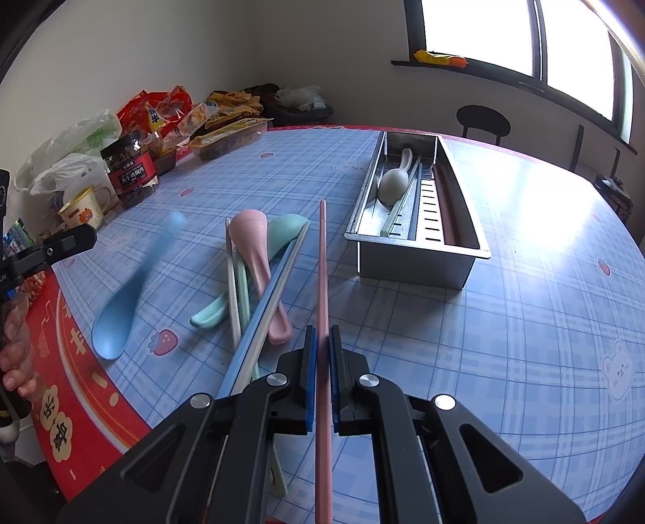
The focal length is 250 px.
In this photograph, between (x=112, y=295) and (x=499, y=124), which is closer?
(x=112, y=295)

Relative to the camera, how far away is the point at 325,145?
423mm

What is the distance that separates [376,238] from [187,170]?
0.49 metres

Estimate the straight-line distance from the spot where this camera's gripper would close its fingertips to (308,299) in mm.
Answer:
50

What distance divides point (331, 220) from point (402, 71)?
1.14m

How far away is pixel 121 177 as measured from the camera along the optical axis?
331mm

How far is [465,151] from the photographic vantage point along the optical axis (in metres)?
0.37

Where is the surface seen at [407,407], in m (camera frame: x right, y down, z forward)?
(0.027, 0.043, 0.065)

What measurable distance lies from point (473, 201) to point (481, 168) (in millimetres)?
132

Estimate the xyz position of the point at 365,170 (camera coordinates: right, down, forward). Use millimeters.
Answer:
(61, -135, 322)

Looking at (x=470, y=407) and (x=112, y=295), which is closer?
(x=470, y=407)

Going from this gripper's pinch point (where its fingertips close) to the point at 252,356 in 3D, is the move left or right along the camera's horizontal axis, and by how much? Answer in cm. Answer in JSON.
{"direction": "left", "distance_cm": 4.0}

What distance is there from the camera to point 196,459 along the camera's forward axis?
4.4cm

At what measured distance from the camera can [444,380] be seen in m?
0.12

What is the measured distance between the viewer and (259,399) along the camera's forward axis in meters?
0.07

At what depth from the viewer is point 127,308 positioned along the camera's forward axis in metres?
0.19

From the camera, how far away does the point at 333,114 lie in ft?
3.75

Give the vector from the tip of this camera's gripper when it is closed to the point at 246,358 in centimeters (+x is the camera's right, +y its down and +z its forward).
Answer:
(-4.3, 1.5, 0.0)

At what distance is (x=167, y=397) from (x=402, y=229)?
0.776 ft

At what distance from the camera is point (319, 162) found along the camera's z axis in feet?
1.18

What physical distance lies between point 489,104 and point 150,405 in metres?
1.42

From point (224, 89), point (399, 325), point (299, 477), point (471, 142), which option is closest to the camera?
point (299, 477)

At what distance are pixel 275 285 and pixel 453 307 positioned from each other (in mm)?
127

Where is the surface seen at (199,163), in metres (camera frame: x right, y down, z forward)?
(-0.272, -0.234, 0.474)

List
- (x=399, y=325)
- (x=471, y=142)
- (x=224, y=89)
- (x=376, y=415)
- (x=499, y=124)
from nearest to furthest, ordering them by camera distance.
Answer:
(x=376, y=415) < (x=399, y=325) < (x=471, y=142) < (x=499, y=124) < (x=224, y=89)

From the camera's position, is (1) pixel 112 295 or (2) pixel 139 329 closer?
(2) pixel 139 329

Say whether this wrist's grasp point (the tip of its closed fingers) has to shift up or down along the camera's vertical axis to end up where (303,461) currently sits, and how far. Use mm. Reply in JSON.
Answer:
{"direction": "down", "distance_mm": 63}
